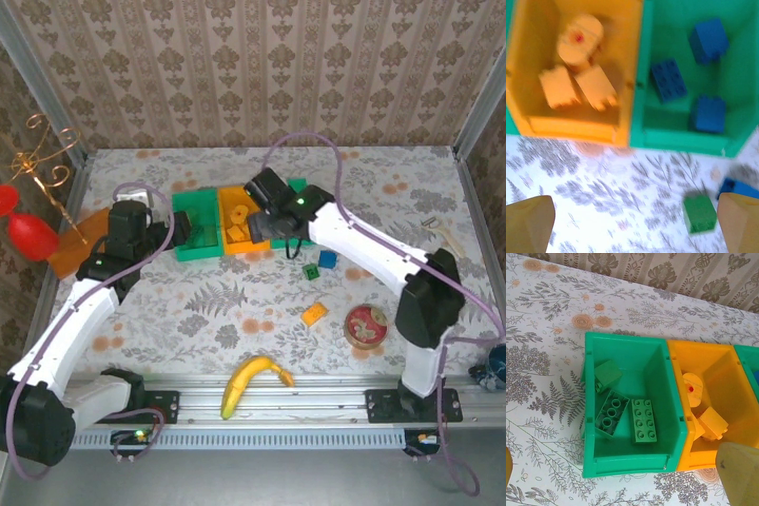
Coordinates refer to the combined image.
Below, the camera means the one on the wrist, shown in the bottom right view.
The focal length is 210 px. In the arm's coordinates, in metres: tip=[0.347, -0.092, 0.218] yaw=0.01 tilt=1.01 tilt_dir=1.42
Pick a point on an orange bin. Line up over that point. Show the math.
Orange bin: at (702, 351)
Going straight down, the gripper lands at: (576, 485)
Gap right in the image ≈ 0.181 m
Gap up in the image ≈ 0.186 m
Image right, in the arm's axes = (cos(yaw), sin(yaw)) = (cos(0.01), sin(0.01)) = (1.000, 0.010)
Image up, in the arm's axes = (-sin(yaw), cos(yaw)) = (-0.010, 1.000)
Move = gap right · image right + gap up · image up = 0.181 · (1.000, 0.010) + 0.186 · (-0.010, 1.000) = (0.179, 0.188) m
New position = tip + move = (0.347, -0.092) + (0.179, 0.188) = (0.526, 0.096) m
Length of the move = √(0.179² + 0.188²) = 0.260 m
Lined up before moving (within 0.02 m)? 0.260 ≥ 0.02, so no
